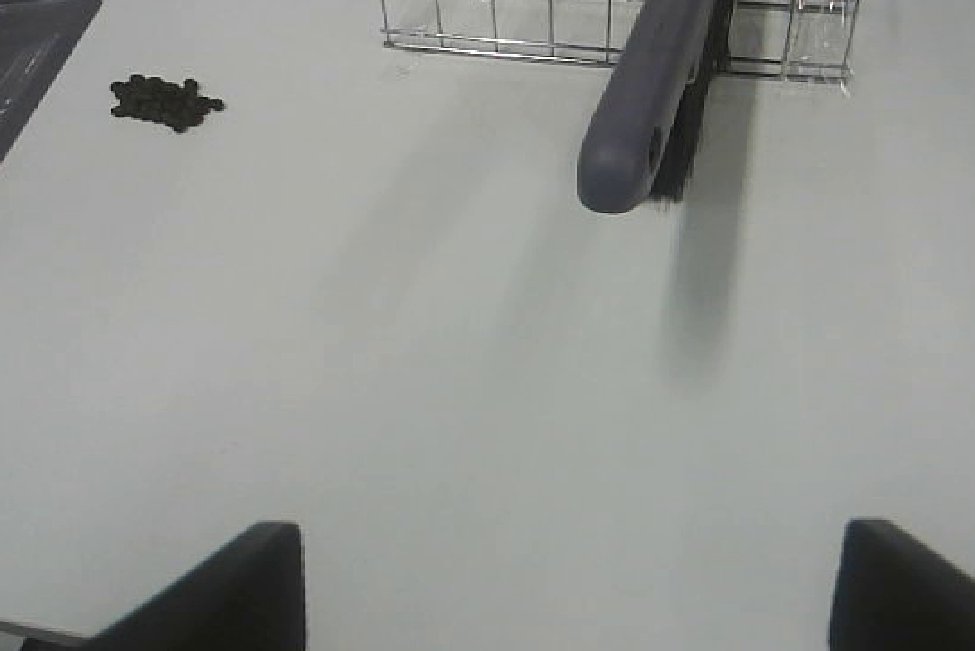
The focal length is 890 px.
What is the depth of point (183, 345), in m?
0.433
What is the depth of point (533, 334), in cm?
43.2
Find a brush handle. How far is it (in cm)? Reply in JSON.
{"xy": [633, 117], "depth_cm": 32.9}
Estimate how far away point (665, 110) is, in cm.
34.7
